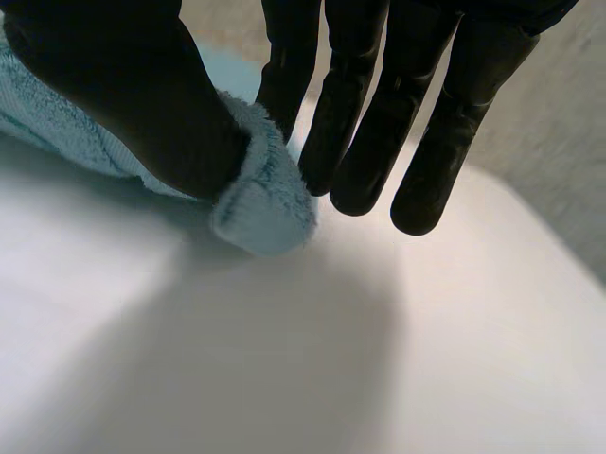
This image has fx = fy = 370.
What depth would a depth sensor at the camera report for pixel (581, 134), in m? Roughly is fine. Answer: 0.55 m
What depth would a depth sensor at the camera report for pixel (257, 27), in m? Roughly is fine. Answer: 0.57 m
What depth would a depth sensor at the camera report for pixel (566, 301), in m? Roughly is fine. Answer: 0.26 m
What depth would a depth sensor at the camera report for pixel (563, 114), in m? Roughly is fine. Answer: 0.54 m
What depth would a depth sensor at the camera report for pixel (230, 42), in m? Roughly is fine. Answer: 0.59 m
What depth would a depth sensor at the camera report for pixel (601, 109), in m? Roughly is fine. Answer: 0.53 m
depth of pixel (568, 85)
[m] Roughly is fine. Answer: 0.53 m
